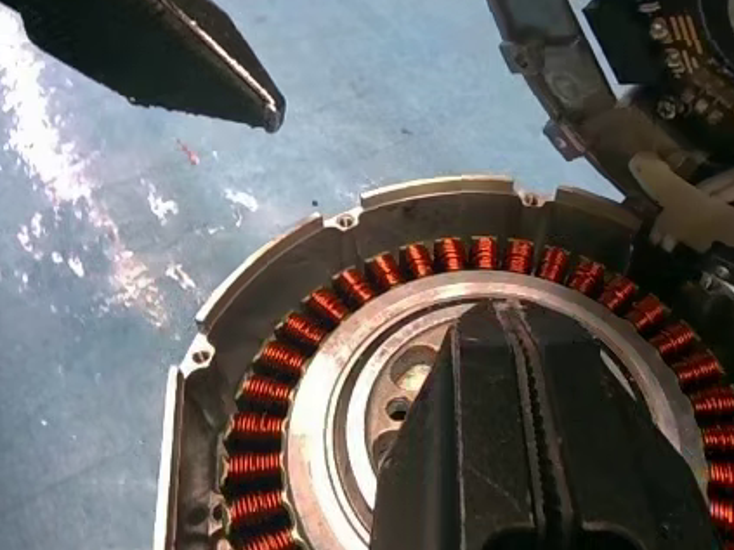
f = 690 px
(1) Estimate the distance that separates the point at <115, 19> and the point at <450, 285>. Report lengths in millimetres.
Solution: 71
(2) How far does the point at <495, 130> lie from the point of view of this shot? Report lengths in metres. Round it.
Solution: 0.19
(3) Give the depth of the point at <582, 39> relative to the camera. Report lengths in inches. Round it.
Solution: 4
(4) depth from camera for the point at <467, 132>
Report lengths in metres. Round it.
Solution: 0.19
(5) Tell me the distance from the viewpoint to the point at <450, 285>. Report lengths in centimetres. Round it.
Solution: 12
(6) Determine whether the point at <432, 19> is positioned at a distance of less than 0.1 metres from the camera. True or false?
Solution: False
